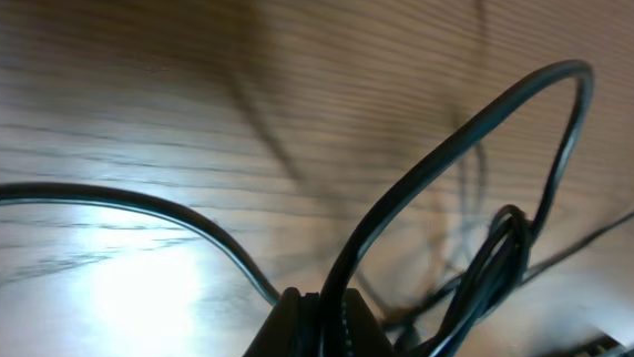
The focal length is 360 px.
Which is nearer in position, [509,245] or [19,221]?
[19,221]

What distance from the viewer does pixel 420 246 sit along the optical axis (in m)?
0.22

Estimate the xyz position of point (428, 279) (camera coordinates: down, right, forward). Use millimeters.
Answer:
(69, 75, 242)

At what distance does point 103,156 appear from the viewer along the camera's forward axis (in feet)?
0.41

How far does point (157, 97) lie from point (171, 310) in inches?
3.69

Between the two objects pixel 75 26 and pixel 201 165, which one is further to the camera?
pixel 201 165

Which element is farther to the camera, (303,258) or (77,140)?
(303,258)

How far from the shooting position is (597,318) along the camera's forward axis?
45.3 centimetres

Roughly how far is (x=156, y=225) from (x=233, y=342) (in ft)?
0.26

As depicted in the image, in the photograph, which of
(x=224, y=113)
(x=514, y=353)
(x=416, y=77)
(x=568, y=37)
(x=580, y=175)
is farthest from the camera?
(x=514, y=353)

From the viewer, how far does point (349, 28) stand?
14.7 cm

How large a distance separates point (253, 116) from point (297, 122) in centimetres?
2.0

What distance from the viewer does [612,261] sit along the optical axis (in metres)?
0.40

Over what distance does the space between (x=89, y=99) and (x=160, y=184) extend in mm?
37

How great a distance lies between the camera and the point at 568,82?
0.23 meters

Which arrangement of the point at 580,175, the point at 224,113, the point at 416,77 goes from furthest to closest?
the point at 580,175, the point at 416,77, the point at 224,113

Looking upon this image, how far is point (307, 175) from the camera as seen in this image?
16.5 cm

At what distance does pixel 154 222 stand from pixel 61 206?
3.1 cm

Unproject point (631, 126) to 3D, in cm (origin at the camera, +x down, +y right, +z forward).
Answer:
(-4.4, 26.5, 29.6)

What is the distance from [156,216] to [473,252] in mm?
212

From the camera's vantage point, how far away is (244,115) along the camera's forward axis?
14.1cm

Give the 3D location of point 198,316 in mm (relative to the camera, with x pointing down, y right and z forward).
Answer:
(64, -55, 167)

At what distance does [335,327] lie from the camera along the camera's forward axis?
0.08m
